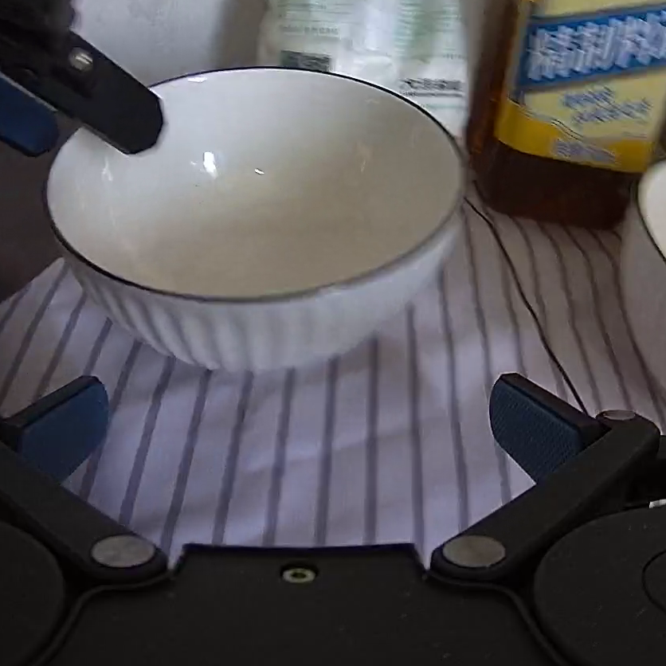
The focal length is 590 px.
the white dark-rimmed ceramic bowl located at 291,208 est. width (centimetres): 10.7
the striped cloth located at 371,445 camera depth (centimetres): 16.1
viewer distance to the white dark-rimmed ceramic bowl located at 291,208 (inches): 7.7
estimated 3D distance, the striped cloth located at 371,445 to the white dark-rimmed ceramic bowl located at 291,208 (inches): 3.2
